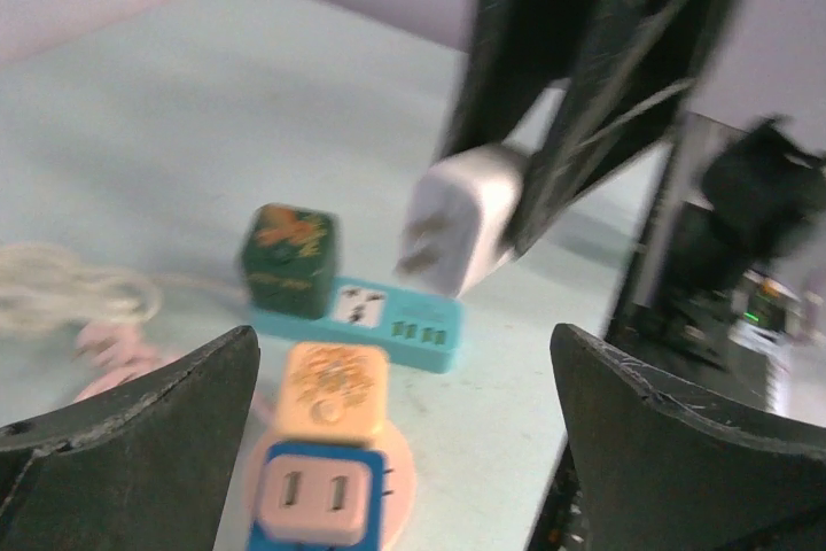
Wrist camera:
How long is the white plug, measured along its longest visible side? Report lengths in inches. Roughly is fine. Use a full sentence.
Measured along its longest side, the white plug is about 2 in.

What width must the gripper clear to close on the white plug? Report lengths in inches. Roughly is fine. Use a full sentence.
Side to side, the width of the white plug is about 1 in.

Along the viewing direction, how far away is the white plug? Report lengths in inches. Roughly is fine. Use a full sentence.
The z-distance from the camera to the white plug is 6 in.

